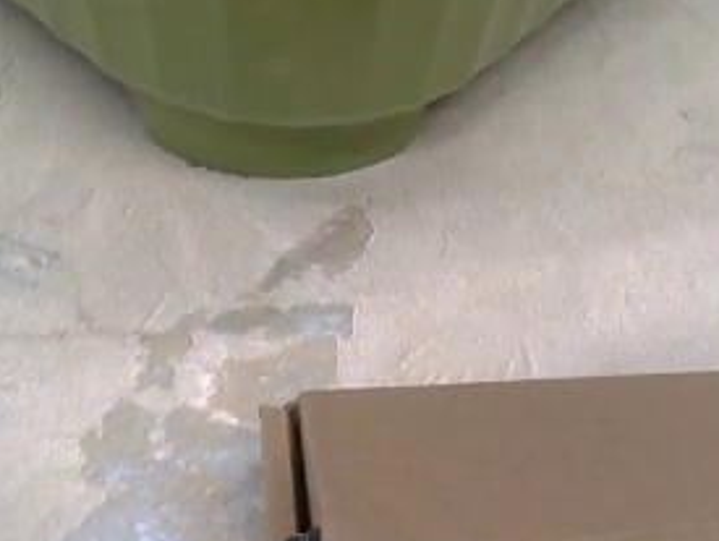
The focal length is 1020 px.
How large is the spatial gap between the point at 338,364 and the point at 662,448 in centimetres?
8.4

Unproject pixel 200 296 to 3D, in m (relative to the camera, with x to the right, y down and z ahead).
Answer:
(-0.036, 0.006, 0.235)

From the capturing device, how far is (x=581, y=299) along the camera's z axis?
245 millimetres

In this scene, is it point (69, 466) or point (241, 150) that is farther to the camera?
point (241, 150)

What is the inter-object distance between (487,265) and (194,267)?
0.228 ft

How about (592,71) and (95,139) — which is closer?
(95,139)

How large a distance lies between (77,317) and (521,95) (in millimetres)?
132

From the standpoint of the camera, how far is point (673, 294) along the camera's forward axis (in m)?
0.25

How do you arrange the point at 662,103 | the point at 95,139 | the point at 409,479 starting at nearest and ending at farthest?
the point at 409,479 → the point at 95,139 → the point at 662,103

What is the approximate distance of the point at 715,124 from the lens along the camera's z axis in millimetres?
283

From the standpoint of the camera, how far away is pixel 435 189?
260mm

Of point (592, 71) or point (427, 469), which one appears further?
point (592, 71)

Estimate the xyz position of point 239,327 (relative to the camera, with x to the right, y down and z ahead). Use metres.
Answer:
(-0.027, 0.013, 0.232)

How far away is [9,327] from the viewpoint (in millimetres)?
226

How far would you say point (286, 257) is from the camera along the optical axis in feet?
0.80

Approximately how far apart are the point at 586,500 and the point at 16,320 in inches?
5.49

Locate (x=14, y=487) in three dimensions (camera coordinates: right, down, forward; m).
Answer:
(-0.070, 0.044, 0.205)

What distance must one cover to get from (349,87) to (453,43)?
2.5 centimetres

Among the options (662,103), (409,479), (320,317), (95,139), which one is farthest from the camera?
(662,103)

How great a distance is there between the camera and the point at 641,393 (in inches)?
7.85

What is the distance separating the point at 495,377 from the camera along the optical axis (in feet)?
0.76

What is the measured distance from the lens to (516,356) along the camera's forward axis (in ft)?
0.77
